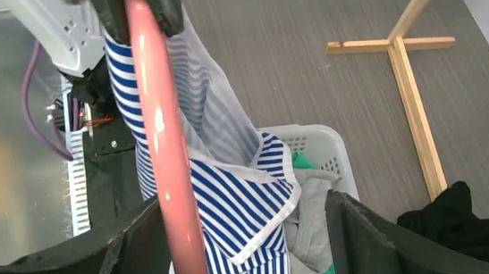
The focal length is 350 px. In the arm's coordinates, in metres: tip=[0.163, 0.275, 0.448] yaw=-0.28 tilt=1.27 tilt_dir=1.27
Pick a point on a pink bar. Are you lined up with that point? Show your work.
Pink bar: at (155, 77)
Spot straight below the gripper: (235, 271)
Error right in the picture ≈ -0.036 m
Error up in the picture ≈ 0.027 m
Picture right, in the arm's axes = (cos(yaw), sin(yaw)) = (cos(-0.28), sin(-0.28)) = (0.961, -0.276)
Picture up, in the arm's axes = (-sin(yaw), cos(yaw)) = (0.276, 0.961)
Move = error right · picture right + error up · picture up = -0.036 · (0.961, -0.276) + 0.027 · (0.276, 0.961) = (-0.027, 0.036) m
Target = tip + move = (0.163, 0.275) + (-0.027, 0.036) = (0.136, 0.311) m
Length of the move = √((-0.027)² + 0.036²) = 0.045 m
Lined up (within 0.02 m)? 0.045 ≥ 0.02, so no
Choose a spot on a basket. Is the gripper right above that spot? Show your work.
Basket: at (319, 142)
Spot straight below the gripper: (235, 271)
Error right in the picture ≈ 0.122 m
Error up in the picture ≈ 0.187 m
Picture right, in the arm's axes = (cos(yaw), sin(yaw)) = (cos(-0.28), sin(-0.28)) = (0.961, -0.276)
Picture up, in the arm's axes = (-sin(yaw), cos(yaw)) = (0.276, 0.961)
Move = error right · picture right + error up · picture up = 0.122 · (0.961, -0.276) + 0.187 · (0.276, 0.961) = (0.169, 0.146) m
Target = tip + move = (0.163, 0.275) + (0.169, 0.146) = (0.332, 0.421) m
Length of the move = √(0.169² + 0.146²) = 0.223 m
Lined up (within 0.02 m)? 0.223 ≥ 0.02, so no
